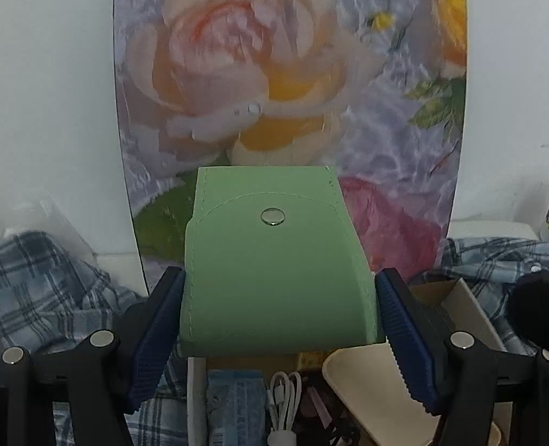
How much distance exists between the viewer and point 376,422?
0.20 metres

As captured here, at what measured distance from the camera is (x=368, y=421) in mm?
196

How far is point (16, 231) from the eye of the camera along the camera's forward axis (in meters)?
0.26

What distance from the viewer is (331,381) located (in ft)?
0.69

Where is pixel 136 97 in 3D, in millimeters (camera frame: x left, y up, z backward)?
(106, 93, -226)

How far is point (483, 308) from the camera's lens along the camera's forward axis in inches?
10.84

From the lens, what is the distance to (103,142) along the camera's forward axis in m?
0.27

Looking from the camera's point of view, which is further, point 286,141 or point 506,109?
point 506,109

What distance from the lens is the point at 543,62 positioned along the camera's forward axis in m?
0.28

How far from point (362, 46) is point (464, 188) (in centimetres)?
25.2

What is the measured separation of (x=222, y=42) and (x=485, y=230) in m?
0.41

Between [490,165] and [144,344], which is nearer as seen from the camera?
[144,344]

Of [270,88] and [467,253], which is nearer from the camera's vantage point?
[270,88]

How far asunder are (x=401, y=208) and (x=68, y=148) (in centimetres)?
31.9

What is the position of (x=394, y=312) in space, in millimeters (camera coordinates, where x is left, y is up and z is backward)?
(-36, -28, -94)

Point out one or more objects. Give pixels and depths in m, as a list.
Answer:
- blue plaid shirt (22, 307): 0.225 m
- flowered board (293, 101): 0.238 m
- soft green pouch (277, 264): 0.117 m

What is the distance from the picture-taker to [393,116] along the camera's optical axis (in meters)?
0.25

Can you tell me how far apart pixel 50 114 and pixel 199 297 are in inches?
10.28
